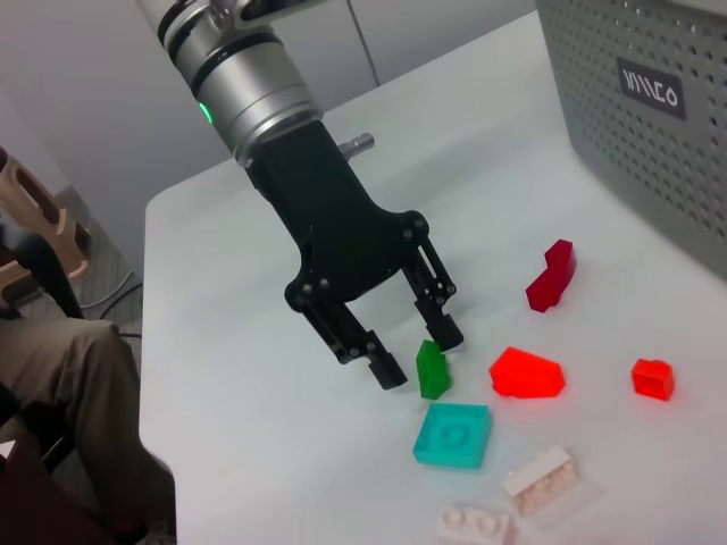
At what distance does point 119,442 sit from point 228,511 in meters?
0.856

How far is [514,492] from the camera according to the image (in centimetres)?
30.7

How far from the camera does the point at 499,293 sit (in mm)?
435

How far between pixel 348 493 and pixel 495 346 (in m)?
0.119

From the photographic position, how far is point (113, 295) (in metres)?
2.275

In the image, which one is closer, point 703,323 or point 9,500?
point 703,323

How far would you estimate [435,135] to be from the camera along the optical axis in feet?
2.091

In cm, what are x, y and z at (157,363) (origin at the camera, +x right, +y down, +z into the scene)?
(-15.9, 6.6, 51.6)

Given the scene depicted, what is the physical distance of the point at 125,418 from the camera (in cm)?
115.5

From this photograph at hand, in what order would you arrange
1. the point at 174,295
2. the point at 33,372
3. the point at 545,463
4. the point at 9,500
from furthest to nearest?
the point at 33,372
the point at 9,500
the point at 174,295
the point at 545,463

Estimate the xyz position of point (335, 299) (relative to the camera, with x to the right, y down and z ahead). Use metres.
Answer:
(-0.018, 0.012, 0.362)

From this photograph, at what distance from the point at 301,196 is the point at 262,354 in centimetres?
15.9

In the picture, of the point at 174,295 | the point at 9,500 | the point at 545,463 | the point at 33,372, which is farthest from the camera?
the point at 33,372

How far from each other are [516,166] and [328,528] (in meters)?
0.321

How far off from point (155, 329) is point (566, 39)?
372 millimetres

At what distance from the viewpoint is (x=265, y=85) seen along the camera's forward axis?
35.5 cm

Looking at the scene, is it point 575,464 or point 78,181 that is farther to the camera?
point 78,181

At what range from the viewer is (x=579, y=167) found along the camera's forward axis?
509 mm

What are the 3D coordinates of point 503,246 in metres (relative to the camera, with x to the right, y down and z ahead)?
(0.091, -0.020, 0.470)

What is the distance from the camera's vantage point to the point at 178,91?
825 millimetres

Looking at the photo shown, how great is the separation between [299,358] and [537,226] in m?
0.186

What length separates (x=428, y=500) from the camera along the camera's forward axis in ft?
1.105

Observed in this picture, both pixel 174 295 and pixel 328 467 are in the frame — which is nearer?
pixel 328 467
